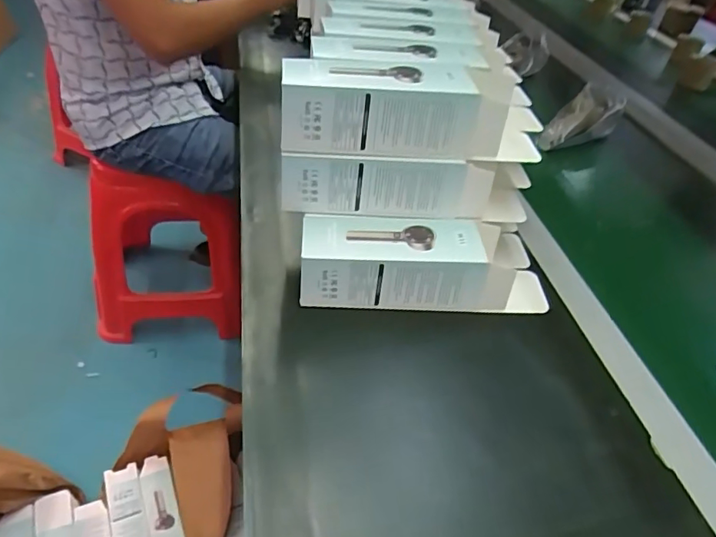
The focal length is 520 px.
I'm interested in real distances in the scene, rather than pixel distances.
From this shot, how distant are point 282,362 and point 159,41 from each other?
0.731 m

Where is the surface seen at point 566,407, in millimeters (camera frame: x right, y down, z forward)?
(166, 111, 417)

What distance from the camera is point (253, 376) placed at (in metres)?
0.408

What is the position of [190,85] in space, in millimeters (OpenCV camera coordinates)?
(-338, -368, 1046)

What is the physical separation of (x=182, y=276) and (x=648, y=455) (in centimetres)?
145.9

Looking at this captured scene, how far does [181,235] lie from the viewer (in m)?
1.592

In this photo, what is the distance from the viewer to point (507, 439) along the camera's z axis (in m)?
0.389

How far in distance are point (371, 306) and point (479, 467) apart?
0.166 metres

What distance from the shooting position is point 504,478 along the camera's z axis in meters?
0.365

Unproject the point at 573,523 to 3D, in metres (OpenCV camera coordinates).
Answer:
(0.142, 0.168, 0.345)

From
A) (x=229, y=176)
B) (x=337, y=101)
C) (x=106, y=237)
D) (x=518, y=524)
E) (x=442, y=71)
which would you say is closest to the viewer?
(x=518, y=524)

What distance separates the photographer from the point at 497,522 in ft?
1.121

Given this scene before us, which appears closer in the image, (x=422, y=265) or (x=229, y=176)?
(x=422, y=265)

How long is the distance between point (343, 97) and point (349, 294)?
0.166m

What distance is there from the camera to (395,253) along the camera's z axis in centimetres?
44.6

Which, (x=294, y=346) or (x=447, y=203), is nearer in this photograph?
(x=294, y=346)

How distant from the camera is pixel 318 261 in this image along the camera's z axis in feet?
1.426

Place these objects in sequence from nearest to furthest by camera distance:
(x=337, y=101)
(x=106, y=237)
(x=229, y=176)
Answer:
1. (x=337, y=101)
2. (x=229, y=176)
3. (x=106, y=237)

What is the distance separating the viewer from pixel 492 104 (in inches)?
16.93

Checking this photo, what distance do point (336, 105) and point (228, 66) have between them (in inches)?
35.76

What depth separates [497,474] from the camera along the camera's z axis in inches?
14.43

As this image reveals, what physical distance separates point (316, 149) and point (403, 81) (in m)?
0.091

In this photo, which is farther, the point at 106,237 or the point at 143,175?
the point at 106,237
